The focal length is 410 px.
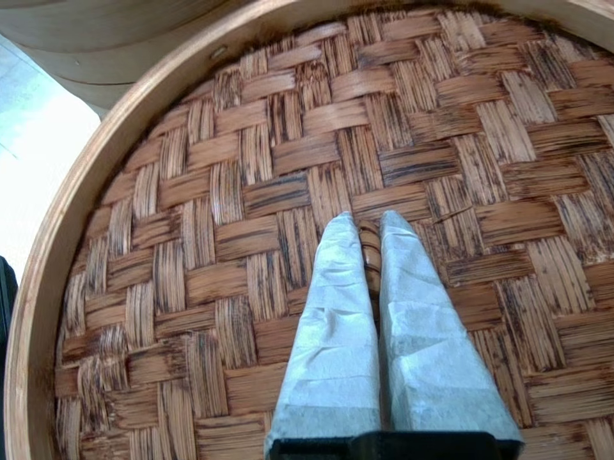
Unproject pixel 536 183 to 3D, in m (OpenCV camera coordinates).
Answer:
(0.083, -0.017, 0.143)

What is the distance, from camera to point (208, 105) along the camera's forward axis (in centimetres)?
20.2

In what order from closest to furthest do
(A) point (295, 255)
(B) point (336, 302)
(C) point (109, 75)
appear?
(B) point (336, 302) → (A) point (295, 255) → (C) point (109, 75)

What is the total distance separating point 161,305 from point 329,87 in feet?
0.382

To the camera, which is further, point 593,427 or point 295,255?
point 295,255

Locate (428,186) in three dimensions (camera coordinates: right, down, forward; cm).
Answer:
(4.6, -1.7, 15.4)

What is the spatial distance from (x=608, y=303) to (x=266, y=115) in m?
0.151

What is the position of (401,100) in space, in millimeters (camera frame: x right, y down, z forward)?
(40, -55, 173)

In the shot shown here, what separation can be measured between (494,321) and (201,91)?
16.8 cm

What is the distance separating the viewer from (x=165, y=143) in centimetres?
19.9

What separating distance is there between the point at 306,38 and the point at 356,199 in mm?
95

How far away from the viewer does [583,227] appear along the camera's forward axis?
0.134 meters

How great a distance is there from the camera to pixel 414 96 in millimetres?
172

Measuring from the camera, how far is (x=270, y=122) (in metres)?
0.187

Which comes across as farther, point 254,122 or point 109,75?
point 109,75

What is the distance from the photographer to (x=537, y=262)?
13.3 cm

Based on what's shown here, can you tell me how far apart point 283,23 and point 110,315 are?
155 mm

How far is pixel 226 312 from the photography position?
6.13 inches

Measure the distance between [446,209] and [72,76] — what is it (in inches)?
10.53

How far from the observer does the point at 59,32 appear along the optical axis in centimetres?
25.3

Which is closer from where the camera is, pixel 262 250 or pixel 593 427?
pixel 593 427

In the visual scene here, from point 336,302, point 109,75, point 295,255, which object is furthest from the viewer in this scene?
point 109,75

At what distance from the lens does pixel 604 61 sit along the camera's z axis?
15.8 centimetres
